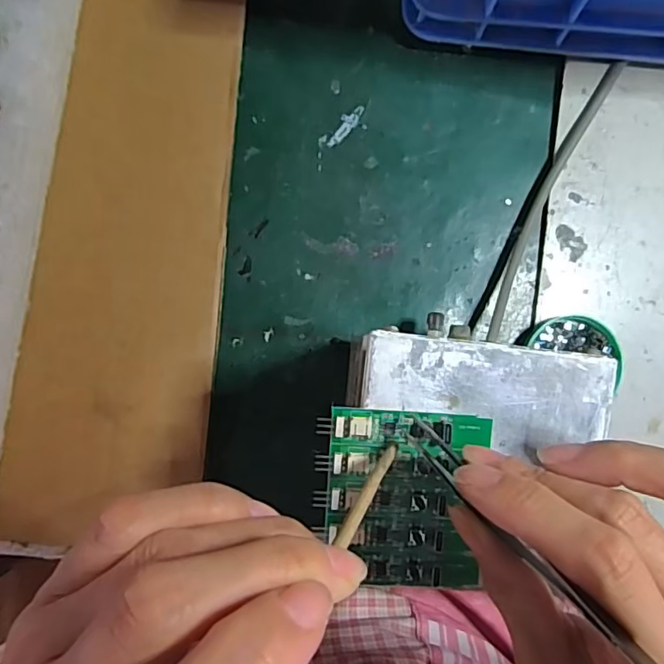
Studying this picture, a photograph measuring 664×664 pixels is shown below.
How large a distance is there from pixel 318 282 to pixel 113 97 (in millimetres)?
155

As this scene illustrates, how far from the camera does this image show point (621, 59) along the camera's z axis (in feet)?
1.193

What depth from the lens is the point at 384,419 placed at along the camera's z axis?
0.708 ft

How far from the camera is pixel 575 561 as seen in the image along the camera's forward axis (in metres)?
0.133

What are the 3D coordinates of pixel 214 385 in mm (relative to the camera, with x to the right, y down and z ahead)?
(-72, 35, 358)

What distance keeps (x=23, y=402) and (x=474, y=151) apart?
31.8 cm

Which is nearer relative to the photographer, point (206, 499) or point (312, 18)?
point (206, 499)

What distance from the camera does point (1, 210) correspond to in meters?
0.325

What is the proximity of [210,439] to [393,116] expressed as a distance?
0.233 metres

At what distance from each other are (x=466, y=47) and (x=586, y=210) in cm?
12.9

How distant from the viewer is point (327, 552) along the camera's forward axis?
0.129m

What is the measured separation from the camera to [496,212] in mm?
370

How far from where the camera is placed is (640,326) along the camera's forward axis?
0.365m

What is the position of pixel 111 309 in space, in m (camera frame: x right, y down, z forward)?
(-0.130, -0.011, 0.356)

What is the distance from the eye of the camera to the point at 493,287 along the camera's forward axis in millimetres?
366

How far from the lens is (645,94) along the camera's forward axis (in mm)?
369

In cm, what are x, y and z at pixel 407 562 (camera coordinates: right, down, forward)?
(3.0, 9.2, 21.4)

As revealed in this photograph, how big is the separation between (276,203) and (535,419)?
0.222m

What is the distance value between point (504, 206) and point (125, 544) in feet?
1.042
